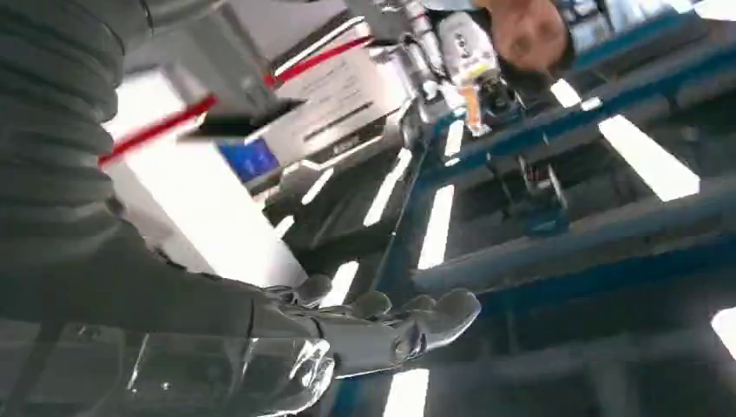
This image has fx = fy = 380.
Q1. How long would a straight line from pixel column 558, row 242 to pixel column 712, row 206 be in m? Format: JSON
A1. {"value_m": 0.78}

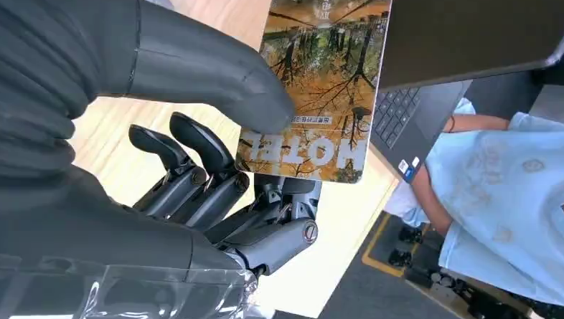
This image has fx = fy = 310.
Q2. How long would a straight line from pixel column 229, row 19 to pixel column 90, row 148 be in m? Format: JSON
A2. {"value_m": 0.16}

